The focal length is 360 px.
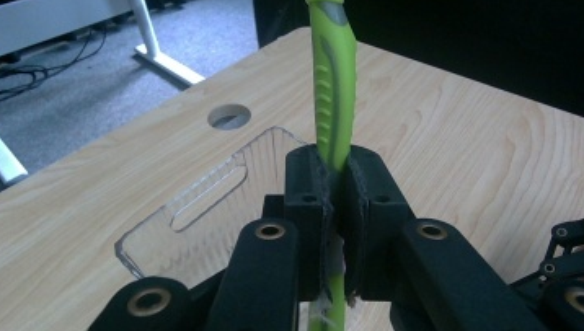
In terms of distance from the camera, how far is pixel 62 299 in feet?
0.86

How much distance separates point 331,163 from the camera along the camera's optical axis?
0.09m

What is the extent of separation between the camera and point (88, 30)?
191.8 centimetres

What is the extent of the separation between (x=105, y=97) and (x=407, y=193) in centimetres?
149.1

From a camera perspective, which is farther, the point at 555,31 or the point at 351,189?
the point at 555,31

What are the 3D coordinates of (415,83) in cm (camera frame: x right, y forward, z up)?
(15.9, 45.2, 10.5)

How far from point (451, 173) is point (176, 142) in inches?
11.16

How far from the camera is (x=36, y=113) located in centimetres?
141.4

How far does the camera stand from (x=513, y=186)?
32.7 cm

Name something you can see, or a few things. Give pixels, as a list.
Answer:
- toothbrush [335, 92]
- clear plastic box [198, 206]

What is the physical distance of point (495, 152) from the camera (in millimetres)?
361

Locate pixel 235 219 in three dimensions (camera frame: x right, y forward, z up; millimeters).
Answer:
(-35, 220, -33)

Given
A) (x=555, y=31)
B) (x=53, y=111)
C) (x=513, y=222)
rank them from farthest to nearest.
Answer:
(x=53, y=111)
(x=555, y=31)
(x=513, y=222)

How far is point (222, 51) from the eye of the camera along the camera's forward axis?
5.722 ft

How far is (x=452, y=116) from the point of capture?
404mm

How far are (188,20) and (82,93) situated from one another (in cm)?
79.5

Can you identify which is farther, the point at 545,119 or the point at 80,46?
the point at 80,46

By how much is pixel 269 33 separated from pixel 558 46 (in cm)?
98.6
